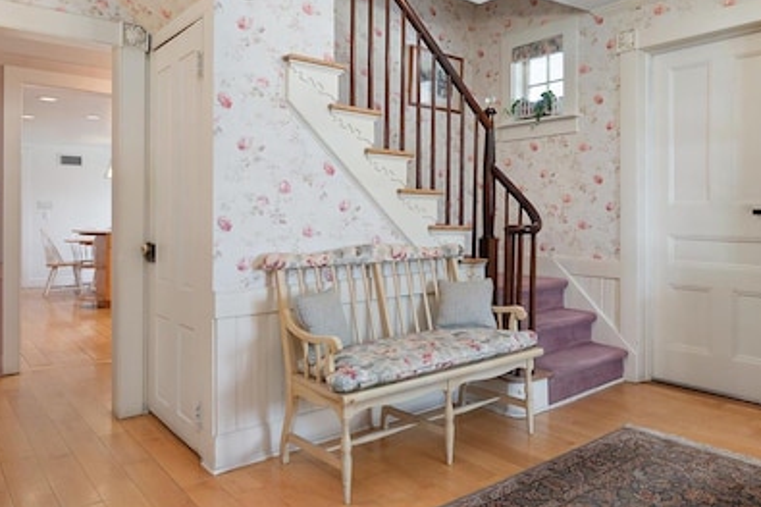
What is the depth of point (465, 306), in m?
3.19
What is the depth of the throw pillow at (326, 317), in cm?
272.7
